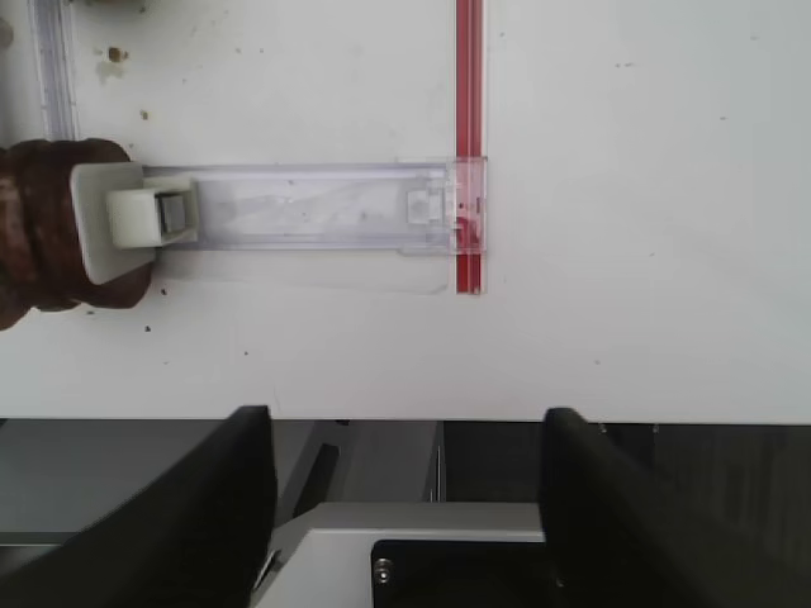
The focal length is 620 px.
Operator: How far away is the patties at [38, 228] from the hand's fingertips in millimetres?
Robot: About 155 millimetres from the patties at [38, 228].
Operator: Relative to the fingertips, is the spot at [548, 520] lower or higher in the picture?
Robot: The spot at [548, 520] is lower in the picture.
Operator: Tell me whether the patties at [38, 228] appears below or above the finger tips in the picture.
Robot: The patties at [38, 228] appears above the finger tips in the picture.
